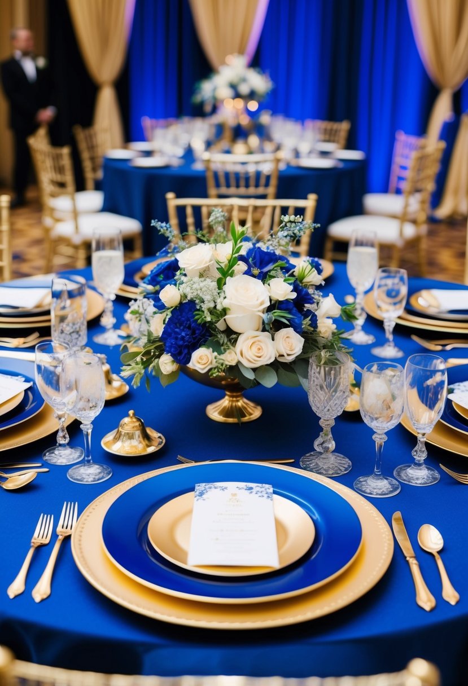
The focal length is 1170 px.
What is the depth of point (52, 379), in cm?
140.8
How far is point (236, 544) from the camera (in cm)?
124.0
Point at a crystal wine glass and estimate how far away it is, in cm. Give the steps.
Pixel: (380, 420)
Edges: (376, 496), (384, 362)
Apparent size = sqrt((384 - 376)^2 + (496 - 362)^2) = 134 px
Real size: about 15.9 cm
Depth = focal length * real size / apparent size = 1170 * 15.9 / 134 = 138.8 cm
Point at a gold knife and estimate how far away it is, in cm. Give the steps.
Pixel: (413, 564)
Edges: (394, 512), (429, 611)
Apparent size = sqrt((429 - 394)^2 + (611 - 512)^2) = 105 px
Real size: about 11.0 cm
Depth = focal length * real size / apparent size = 1170 * 11.0 / 105 = 122.6 cm
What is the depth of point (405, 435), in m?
1.547
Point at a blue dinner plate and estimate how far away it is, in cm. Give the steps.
Pixel: (230, 589)
Edges: (102, 533), (359, 536)
Apparent size = sqrt((359 - 102)^2 + (536 - 533)^2) = 257 px
Real size: about 27.6 cm
Depth = focal length * real size / apparent size = 1170 * 27.6 / 257 = 125.6 cm
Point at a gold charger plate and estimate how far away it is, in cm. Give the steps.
Pixel: (225, 613)
Edges: (79, 569), (384, 572)
Apparent size = sqrt((384 - 79)^2 + (572 - 569)^2) = 305 px
Real size: about 30.8 cm
Depth = focal length * real size / apparent size = 1170 * 30.8 / 305 = 118.2 cm
